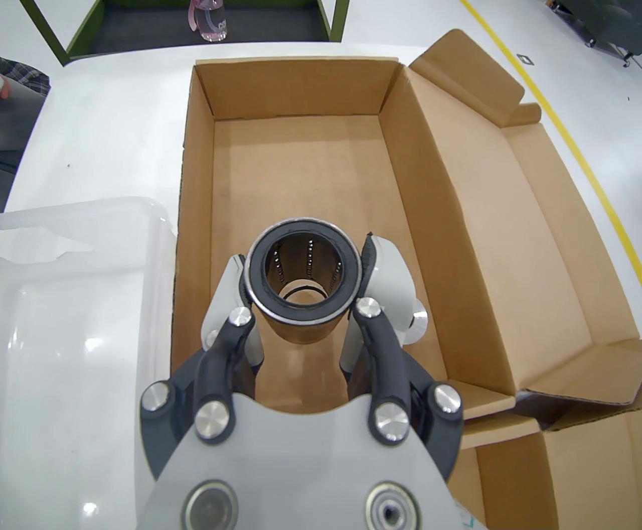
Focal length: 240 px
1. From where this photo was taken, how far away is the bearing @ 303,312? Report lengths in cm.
~9.9 cm
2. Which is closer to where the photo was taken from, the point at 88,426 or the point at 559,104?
the point at 88,426
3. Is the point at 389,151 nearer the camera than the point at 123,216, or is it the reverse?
the point at 123,216
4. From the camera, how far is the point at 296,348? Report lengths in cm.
~20.6 cm
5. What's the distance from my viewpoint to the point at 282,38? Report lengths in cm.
~64.9 cm
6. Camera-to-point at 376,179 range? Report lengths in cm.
~26.8 cm
